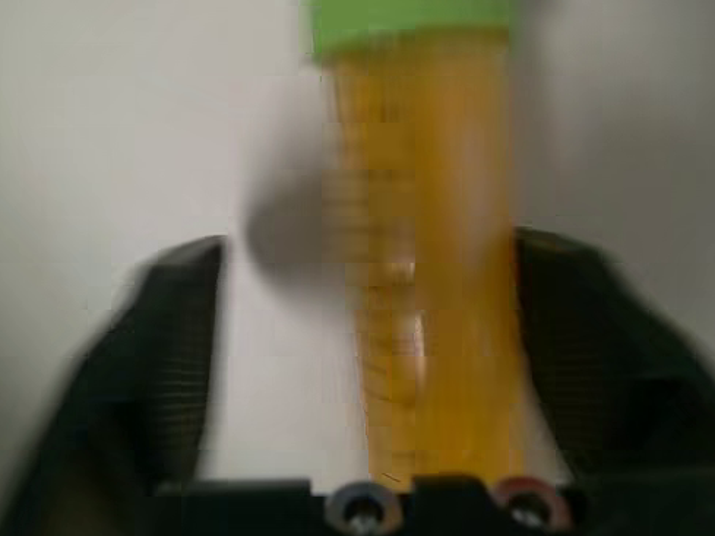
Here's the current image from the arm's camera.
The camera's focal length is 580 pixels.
Operator: Give me the depth of the tube @ <423, 254>. Roughly is fine. Reply in plain English.
Robot: It's about 91 mm away.
Operator: Distance from camera to pixel <426, 456> minus distance to pixel <645, 530>: what is it? Roughly is fine. Reply in plain English.
Robot: Pixel <426, 456> is 45 mm farther back.
Operator: depth of pixel <478, 371>
Roughly is fine. Reply in plain English.
Robot: The camera is 96 mm from pixel <478, 371>.
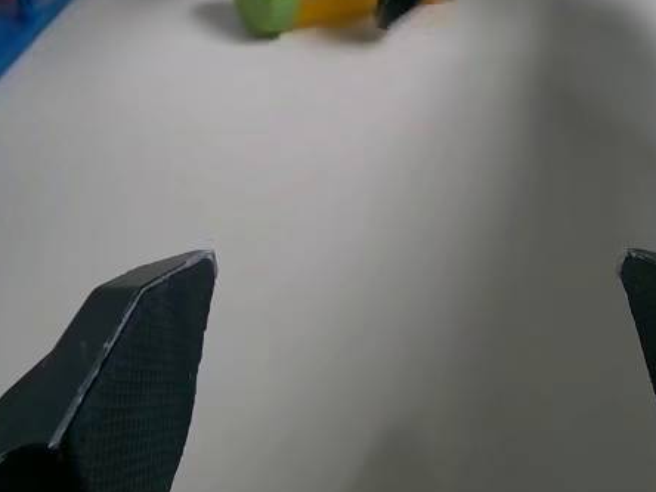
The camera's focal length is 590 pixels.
Operator: Give me the depth of pixel <200, 18>. Roughly is fine. Reply in plain English.
Robot: It's about 233 mm away.
Operator: Distance from camera to pixel <308, 343> minus distance to pixel <127, 417>: what is it? Roughly is fine. Reply in plain English.
Robot: Pixel <308, 343> is 65 mm farther back.
Operator: depth of pixel <22, 114>
Roughly is fine. Reply in plain English.
Robot: The camera is 183 mm from pixel <22, 114>.
